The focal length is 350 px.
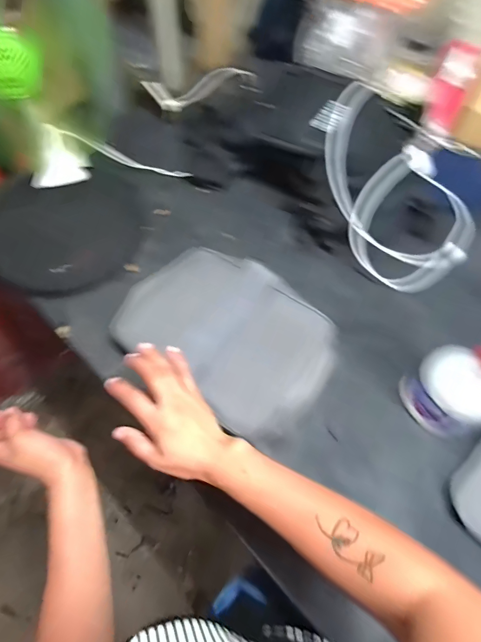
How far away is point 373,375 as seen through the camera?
531 mm

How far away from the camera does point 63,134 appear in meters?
0.66

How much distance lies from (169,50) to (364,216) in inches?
39.05

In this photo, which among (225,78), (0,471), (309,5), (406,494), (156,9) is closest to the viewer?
(406,494)

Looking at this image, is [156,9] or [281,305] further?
[156,9]

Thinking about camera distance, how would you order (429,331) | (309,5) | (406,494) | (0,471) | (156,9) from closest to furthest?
(406,494) → (429,331) → (309,5) → (156,9) → (0,471)

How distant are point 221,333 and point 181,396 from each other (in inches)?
5.61

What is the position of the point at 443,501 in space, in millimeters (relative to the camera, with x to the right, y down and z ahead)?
(238, 214, 438)

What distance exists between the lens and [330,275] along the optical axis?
62.5 cm

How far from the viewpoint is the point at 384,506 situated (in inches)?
17.23

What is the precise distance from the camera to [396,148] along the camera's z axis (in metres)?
0.63

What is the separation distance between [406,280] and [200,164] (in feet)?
1.48

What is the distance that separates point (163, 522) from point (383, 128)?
1.22m

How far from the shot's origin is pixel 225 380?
1.538 ft

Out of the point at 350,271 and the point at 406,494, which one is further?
the point at 350,271

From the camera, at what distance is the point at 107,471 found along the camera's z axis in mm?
1243

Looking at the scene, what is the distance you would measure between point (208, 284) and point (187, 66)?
1005mm

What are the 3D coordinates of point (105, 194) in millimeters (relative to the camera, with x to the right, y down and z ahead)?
(-269, -250, 670)

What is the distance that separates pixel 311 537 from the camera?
0.998ft

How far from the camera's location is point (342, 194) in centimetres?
57.1

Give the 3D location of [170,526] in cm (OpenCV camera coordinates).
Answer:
(-22.8, 65.7, 112.1)

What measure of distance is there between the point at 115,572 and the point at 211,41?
64.90 inches

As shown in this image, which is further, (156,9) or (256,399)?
(156,9)
